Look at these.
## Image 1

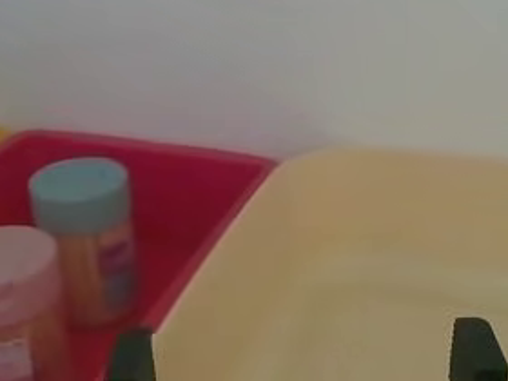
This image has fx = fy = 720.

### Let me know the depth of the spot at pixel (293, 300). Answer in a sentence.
The depth of the spot at pixel (293, 300) is 40.0 cm.

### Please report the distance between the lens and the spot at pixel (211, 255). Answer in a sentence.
From where the picture was taken, the spot at pixel (211, 255) is about 31.0 cm away.

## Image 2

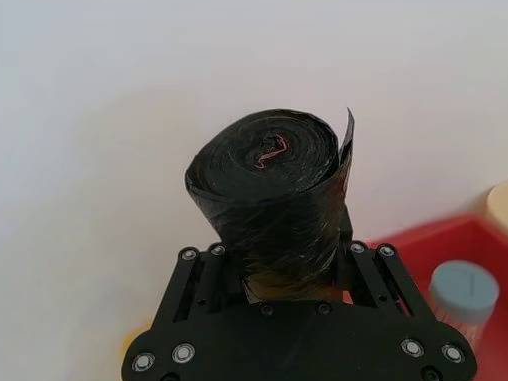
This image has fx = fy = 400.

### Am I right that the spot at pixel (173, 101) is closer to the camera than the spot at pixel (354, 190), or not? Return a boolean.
true

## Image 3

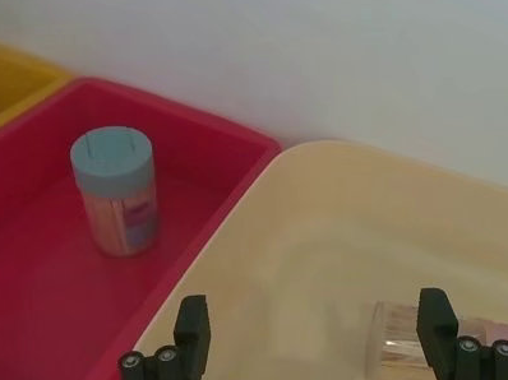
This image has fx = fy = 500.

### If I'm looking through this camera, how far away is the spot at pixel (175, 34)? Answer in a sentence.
Looking through the camera, the spot at pixel (175, 34) is about 36.7 cm away.

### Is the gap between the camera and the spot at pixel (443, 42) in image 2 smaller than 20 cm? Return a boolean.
false

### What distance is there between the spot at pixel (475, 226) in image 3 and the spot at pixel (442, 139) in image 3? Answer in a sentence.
The vector from the spot at pixel (475, 226) in image 3 to the spot at pixel (442, 139) in image 3 has a length of 6.8 cm.

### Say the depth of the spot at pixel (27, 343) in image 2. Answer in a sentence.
In camera coordinates, the spot at pixel (27, 343) in image 2 has a depth of 30.4 cm.

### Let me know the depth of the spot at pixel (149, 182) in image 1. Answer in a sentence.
The spot at pixel (149, 182) in image 1 is at a depth of 43.9 cm.

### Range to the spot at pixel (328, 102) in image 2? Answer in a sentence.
From the lens, the spot at pixel (328, 102) in image 2 is about 29.0 cm away.

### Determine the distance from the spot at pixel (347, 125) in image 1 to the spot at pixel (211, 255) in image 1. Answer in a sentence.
distance from the spot at pixel (347, 125) in image 1 to the spot at pixel (211, 255) in image 1 is roughly 14.7 cm

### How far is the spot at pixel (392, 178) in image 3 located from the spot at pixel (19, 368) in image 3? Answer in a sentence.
As the crow flies, the spot at pixel (392, 178) in image 3 to the spot at pixel (19, 368) in image 3 is 26.2 cm.

